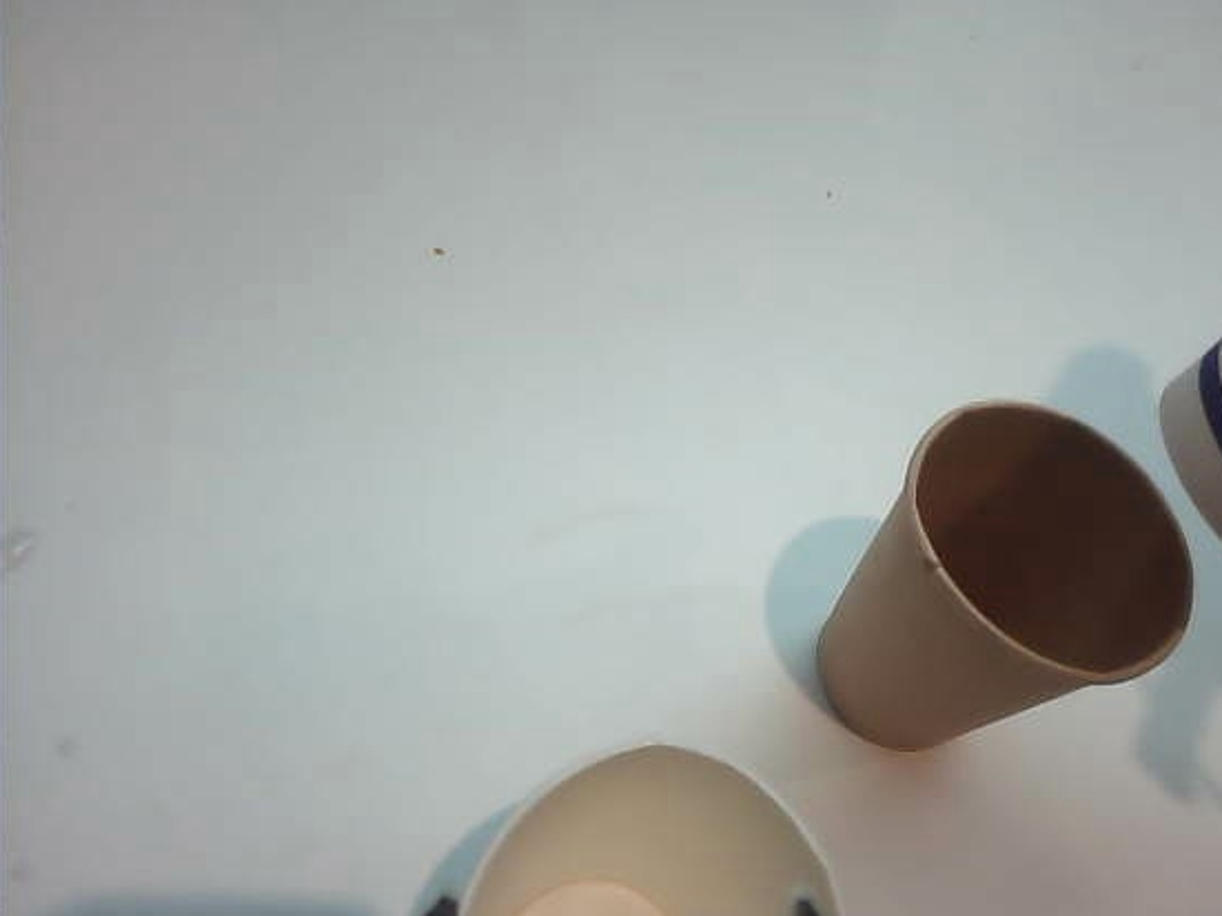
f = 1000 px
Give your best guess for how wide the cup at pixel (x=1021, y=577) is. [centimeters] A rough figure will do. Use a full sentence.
Side to side, the width of the cup at pixel (x=1021, y=577) is about 9 cm.

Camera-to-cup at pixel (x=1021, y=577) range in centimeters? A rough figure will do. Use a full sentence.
Measured from the camera, the cup at pixel (x=1021, y=577) is 30 cm away.

